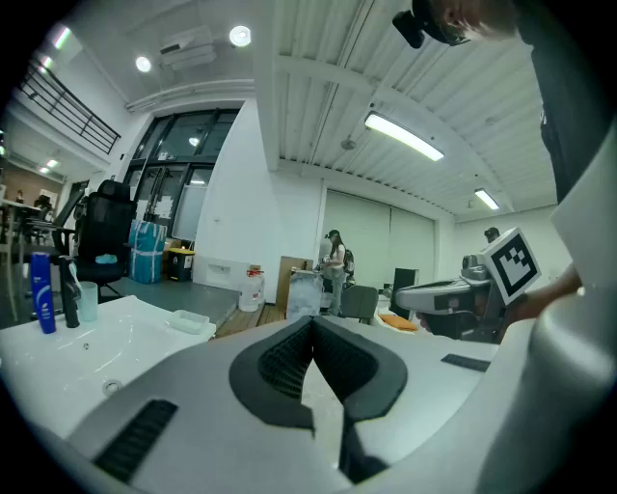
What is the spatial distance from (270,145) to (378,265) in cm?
315.5

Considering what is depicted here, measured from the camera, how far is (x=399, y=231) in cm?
324.6

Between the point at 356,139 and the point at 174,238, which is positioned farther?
the point at 174,238

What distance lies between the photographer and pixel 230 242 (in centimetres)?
243.0

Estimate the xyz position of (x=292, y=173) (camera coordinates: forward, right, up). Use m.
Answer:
(2.725, -0.340, 1.459)

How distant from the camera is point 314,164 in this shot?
8.969 ft

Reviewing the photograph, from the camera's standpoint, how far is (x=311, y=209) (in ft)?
9.062

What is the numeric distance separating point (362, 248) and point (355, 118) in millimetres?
2370

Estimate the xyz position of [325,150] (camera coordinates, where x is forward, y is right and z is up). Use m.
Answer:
(2.253, 0.275, 1.668)

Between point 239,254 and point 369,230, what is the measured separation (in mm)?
2707

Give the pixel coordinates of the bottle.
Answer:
(40,288)

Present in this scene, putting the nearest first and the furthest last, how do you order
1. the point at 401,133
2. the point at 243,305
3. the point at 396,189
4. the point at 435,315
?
the point at 435,315 → the point at 401,133 → the point at 243,305 → the point at 396,189

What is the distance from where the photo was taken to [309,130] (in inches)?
72.78

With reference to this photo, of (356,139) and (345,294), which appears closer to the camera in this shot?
(345,294)

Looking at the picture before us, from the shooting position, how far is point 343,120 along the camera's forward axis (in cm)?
154.3

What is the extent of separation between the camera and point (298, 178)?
2.742 metres

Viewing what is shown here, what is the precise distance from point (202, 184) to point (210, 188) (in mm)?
627

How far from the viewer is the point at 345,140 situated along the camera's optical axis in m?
1.569
